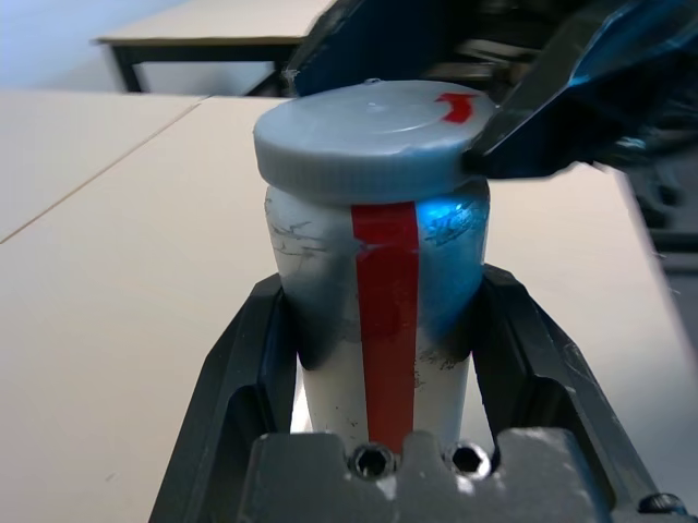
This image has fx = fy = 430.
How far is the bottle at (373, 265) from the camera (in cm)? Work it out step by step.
Real span: about 4.6 cm
Endpoints: (277, 263), (481, 268)
Apparent span = sqrt((481 - 277)^2 + (268 - 263)^2) = 204 px
Depth = focal length * real span / apparent span = 430 * 4.6 / 204 = 9.7 cm
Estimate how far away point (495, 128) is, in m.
0.07
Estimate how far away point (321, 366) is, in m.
0.11
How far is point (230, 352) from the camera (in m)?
0.09
